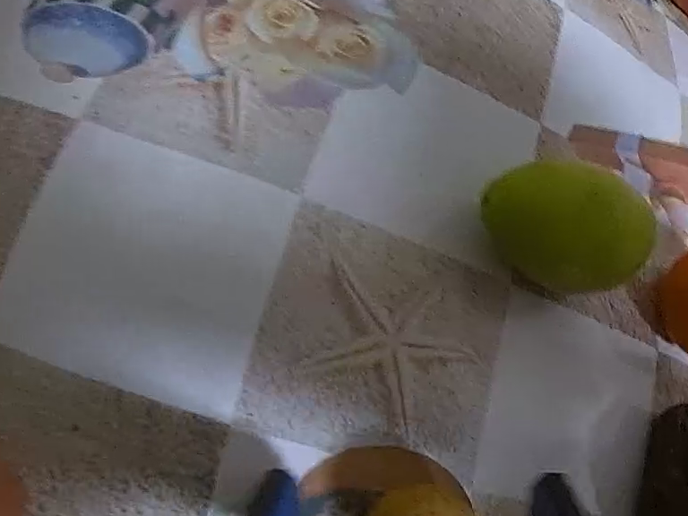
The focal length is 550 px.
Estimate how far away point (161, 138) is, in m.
0.127
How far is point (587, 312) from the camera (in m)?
0.173
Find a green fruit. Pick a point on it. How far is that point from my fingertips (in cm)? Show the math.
Where the fingertips would meet: pixel (408, 480), depth ≈ 13.1 cm
Green fruit: pixel (562, 222), depth ≈ 13.6 cm
Forward = object depth − fingertip depth = 13.6 − 13.1 = 0.5 cm
Right of the fingertips ≈ 3.9 cm
Down from the fingertips ≈ -6.4 cm
Total distance = √(forward² + right² + down²) = √(0.5² + 3.9² + (-6.4)²) = 7.5 cm
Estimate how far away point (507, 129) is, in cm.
17.1
